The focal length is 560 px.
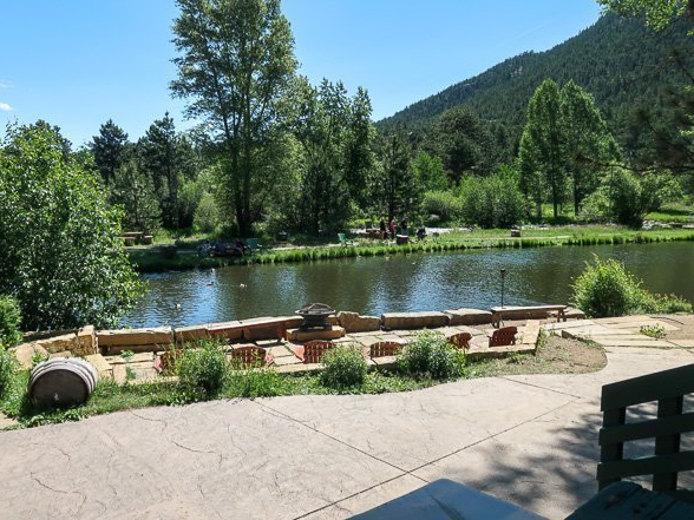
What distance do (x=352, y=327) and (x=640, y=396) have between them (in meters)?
9.51

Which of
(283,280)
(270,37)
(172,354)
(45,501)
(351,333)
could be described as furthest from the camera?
(270,37)

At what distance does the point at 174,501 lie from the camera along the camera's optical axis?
3.83 m

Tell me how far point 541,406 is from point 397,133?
39.9m

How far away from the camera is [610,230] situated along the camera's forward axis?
144ft

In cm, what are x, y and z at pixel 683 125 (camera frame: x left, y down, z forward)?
(-319, -128, 542)

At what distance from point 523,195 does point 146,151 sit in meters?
40.2

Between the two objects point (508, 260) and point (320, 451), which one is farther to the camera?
point (508, 260)

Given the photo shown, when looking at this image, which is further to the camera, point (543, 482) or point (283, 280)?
point (283, 280)

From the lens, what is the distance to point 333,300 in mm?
18885

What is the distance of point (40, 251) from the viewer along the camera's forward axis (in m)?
10.3

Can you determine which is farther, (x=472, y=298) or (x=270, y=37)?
(x=270, y=37)

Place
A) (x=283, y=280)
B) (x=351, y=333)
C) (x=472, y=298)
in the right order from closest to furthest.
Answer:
(x=351, y=333) → (x=472, y=298) → (x=283, y=280)

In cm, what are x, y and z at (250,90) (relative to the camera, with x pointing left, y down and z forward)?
(632, -1116, 3663)

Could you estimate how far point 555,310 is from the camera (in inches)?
518

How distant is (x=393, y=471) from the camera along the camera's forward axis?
14.0 ft

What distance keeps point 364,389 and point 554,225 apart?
46.3 metres

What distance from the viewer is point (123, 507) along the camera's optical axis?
3756 millimetres

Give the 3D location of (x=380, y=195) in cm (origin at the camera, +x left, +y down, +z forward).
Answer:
(-265, -514, 4448)

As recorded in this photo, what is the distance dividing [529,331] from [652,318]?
3304mm

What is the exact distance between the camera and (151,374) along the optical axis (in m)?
7.47

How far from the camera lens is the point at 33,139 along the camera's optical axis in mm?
10825

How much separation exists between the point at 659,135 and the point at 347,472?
4.32 metres
